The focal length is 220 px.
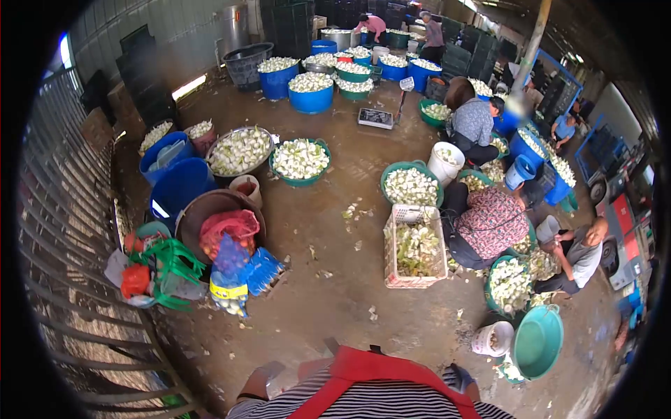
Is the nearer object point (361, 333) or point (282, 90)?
point (361, 333)

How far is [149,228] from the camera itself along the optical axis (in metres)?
0.971

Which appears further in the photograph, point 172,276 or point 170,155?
point 170,155

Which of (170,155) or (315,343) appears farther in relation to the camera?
(170,155)

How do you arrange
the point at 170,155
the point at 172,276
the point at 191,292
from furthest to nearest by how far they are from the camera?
the point at 170,155, the point at 191,292, the point at 172,276

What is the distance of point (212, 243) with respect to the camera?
45.04 inches

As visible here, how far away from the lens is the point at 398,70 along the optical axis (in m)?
2.812

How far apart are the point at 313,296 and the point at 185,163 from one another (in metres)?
1.321

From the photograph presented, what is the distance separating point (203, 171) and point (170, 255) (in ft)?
2.208

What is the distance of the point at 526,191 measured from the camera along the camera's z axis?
0.851 meters

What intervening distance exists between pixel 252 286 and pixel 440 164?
1641 millimetres

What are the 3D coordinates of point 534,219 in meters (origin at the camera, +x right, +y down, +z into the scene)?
(2.011, 0.077, 1.566)

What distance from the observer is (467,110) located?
5.127 feet

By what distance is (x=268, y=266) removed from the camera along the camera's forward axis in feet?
3.867

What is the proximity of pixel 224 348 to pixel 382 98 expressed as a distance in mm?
3523

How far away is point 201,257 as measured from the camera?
1.229 metres

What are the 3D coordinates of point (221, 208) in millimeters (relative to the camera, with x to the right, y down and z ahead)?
(-801, -22, 1271)

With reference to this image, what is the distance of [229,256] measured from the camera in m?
1.134

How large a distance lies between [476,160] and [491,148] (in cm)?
21.3

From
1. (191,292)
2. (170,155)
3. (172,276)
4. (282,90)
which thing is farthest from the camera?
(282,90)

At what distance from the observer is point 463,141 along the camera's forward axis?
166.8cm

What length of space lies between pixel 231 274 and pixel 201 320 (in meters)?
0.492

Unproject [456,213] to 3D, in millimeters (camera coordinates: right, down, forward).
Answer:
(698, 11, 1174)
